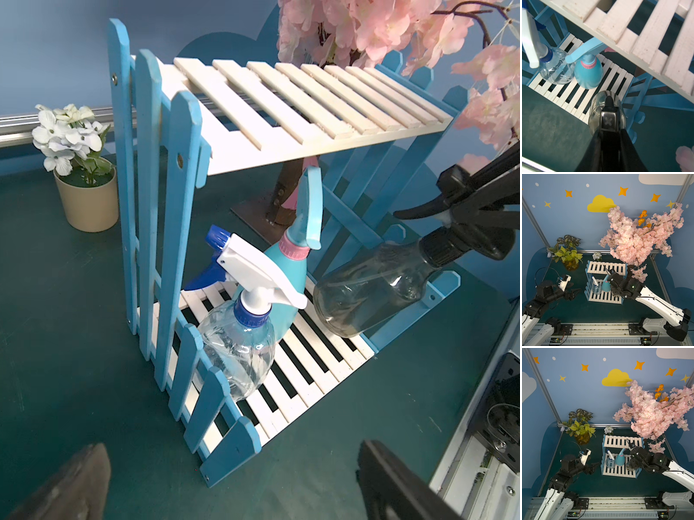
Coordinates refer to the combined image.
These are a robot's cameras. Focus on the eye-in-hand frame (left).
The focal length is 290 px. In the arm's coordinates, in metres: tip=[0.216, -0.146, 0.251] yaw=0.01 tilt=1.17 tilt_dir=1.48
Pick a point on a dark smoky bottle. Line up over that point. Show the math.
Dark smoky bottle: pixel (370, 289)
Going straight down, the gripper lands at: (178, 493)
Gap right in the image ≈ 0.181 m
Gap up in the image ≈ 0.164 m
Image right, in the arm's axes = (cos(yaw), sin(yaw)) = (cos(0.01), sin(0.01)) = (1.000, 0.010)
Image up, in the arm's axes = (-sin(yaw), cos(yaw)) = (-0.010, 1.000)
Move = gap right * image right + gap up * image up = 0.181 * (1.000, 0.010) + 0.164 * (-0.010, 1.000) = (0.179, 0.166) m
Goal = tip + move = (0.216, -0.146) + (0.179, 0.166) = (0.395, 0.020) m
Length of the move = sqrt(0.179^2 + 0.166^2) = 0.244 m
Lined up already (within 0.02 m)? 0.244 >= 0.02, so no
